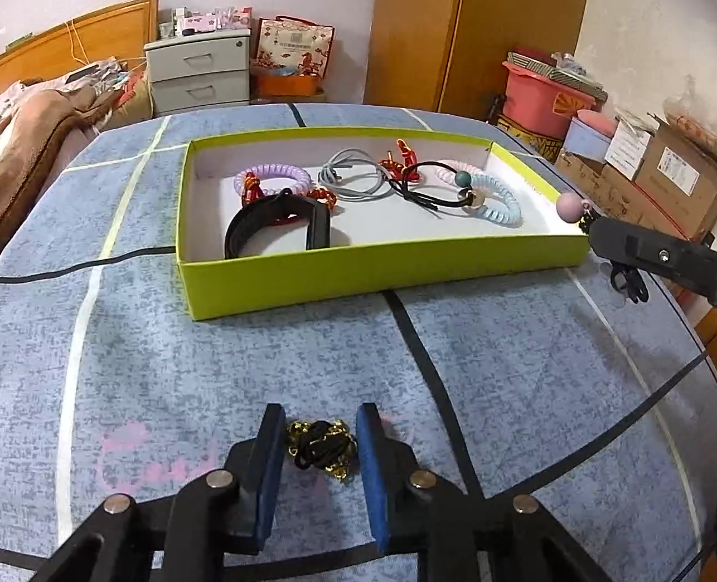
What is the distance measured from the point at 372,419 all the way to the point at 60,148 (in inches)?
29.66

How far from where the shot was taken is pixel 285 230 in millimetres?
193

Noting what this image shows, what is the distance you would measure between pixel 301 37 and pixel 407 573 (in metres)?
1.727

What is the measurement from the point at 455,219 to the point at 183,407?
20.4cm

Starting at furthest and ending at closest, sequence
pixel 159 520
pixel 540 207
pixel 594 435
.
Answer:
pixel 540 207 → pixel 594 435 → pixel 159 520

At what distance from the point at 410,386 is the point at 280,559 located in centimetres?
8.4

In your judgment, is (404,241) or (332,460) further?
(404,241)

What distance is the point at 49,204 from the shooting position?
0.194 meters

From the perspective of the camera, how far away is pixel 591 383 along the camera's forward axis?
0.504 ft

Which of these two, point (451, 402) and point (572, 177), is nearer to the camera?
point (451, 402)

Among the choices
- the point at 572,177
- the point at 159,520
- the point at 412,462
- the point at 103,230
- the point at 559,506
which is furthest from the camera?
the point at 572,177

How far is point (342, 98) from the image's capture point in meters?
1.661

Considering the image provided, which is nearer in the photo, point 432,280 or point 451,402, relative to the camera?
point 451,402

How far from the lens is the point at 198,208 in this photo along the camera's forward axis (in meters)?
0.194

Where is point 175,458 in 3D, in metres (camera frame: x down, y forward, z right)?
(0.059, 0.099, -0.064)

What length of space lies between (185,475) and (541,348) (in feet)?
0.583

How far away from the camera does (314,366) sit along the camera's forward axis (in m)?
0.138

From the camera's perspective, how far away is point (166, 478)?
93 millimetres

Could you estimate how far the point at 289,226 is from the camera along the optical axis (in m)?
0.198

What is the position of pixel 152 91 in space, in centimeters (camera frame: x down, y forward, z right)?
(-78.2, 95.8, -73.5)

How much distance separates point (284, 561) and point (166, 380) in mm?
84

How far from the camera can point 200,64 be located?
0.959m

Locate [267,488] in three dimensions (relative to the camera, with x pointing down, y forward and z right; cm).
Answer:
(5.0, 7.4, -2.2)
